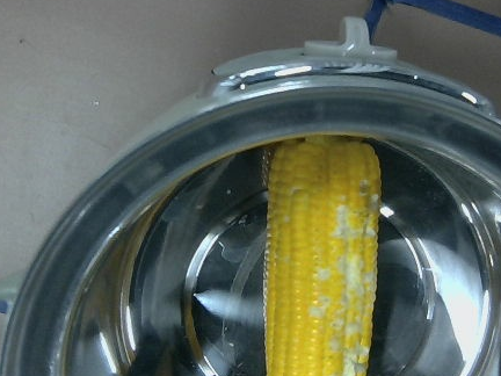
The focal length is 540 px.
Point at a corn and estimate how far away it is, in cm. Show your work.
Location: (325, 176)
Edge pixels: (266, 285), (375, 288)
Apparent span = √((375 − 266)² + (288 − 285)²) = 109 px
Real span ≈ 4.8 cm
Depth = focal length × real span / apparent span = 540 × 4.8 / 109 = 23.8 cm
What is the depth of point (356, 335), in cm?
23.5
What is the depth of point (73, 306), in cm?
18.7
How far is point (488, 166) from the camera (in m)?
0.188
